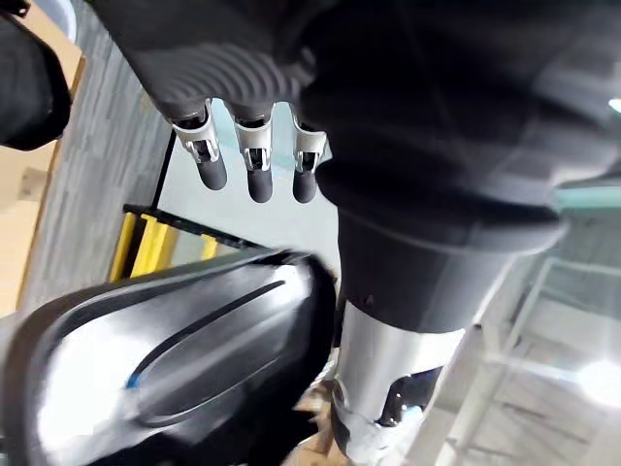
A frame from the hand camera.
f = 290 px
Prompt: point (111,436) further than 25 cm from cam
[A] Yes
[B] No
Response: B

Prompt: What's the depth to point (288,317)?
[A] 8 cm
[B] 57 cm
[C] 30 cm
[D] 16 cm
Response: D

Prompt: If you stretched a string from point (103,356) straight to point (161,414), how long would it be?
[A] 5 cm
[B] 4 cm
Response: B

